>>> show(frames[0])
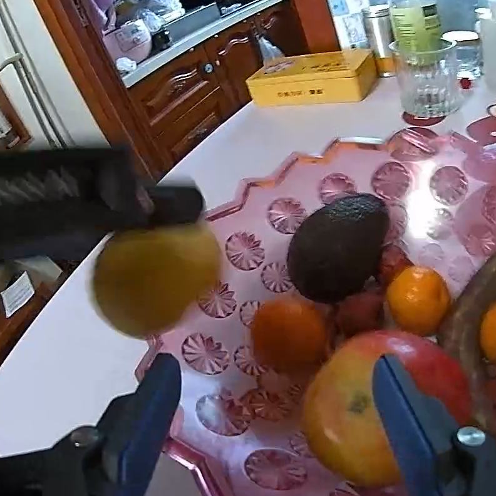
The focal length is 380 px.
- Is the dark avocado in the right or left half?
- right
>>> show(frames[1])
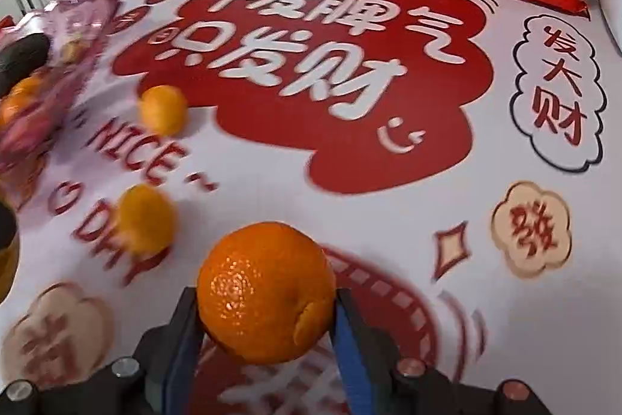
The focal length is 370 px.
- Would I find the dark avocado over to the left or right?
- left
